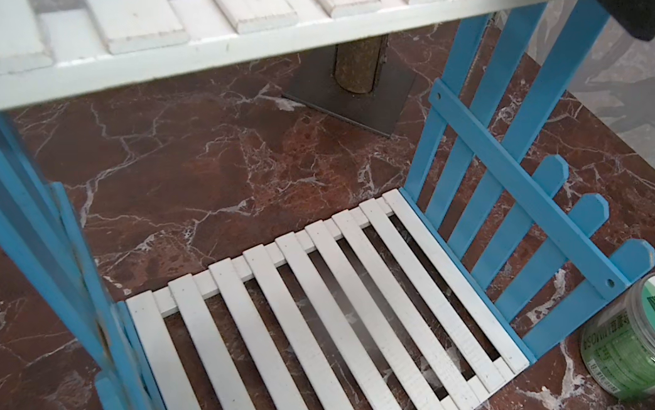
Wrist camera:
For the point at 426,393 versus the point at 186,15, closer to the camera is the point at 186,15.
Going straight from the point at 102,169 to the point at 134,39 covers 37.8 centimeters.
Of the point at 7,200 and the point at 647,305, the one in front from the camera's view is the point at 7,200.
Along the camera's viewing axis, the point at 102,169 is 45.2 centimeters out.
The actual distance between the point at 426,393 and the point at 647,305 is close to 19.5 centimeters.
